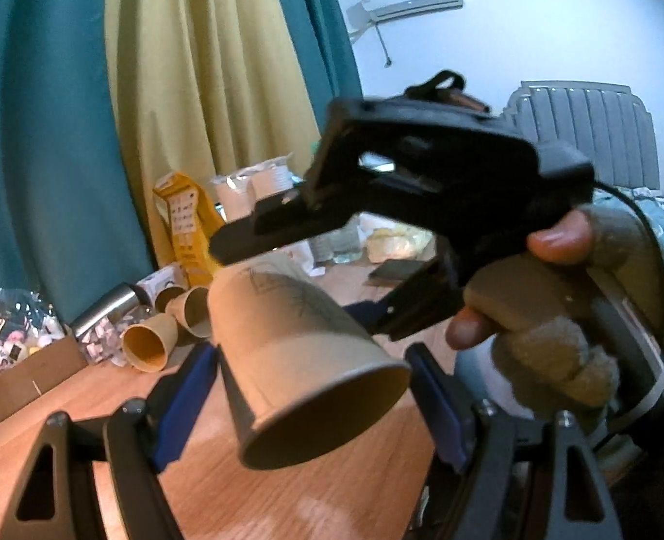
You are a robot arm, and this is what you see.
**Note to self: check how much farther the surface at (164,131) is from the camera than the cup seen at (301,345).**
~46 cm

